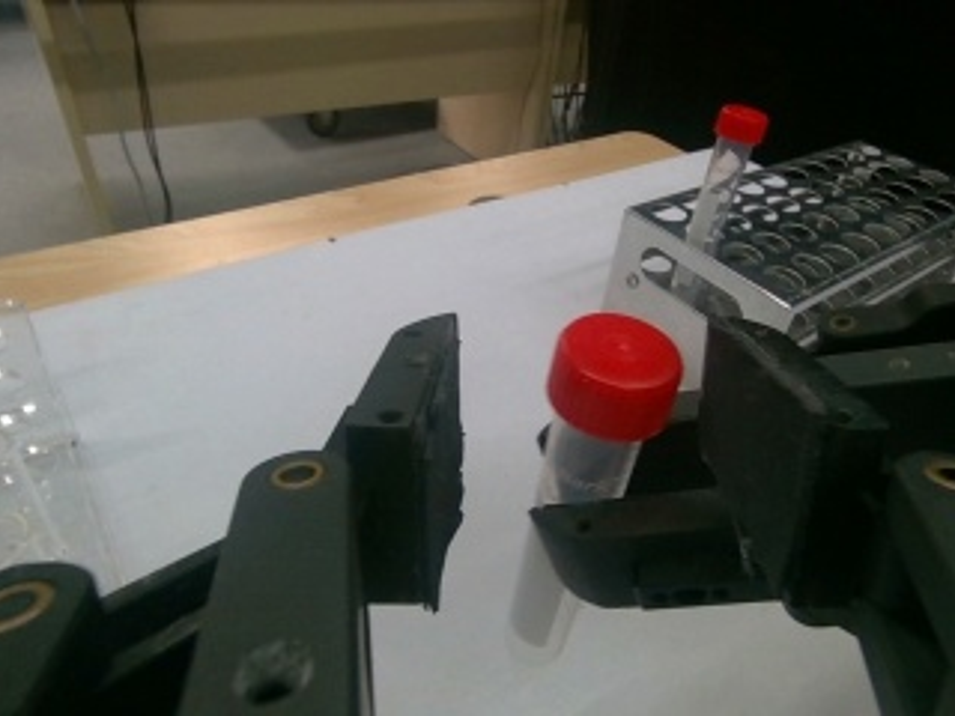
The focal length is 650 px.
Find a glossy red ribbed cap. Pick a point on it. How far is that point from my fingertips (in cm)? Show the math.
Where the fingertips would meet: pixel (574, 394), depth: about 11.2 cm
Glossy red ribbed cap: pixel (616, 377), depth: about 9.8 cm
Forward = object depth - fingertip depth = 9.8 - 11.2 = -1.4 cm
Right of the fingertips: about 0.5 cm
Down from the fingertips: about -0.3 cm
Straight-line distance = sqrt(forward^2 + right^2 + down^2) = sqrt((-1.4)^2 + 0.5^2 + (-0.3)^2) = 1.5 cm
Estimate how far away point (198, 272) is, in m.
0.375
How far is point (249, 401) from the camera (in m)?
0.301
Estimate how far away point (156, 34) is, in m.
1.247
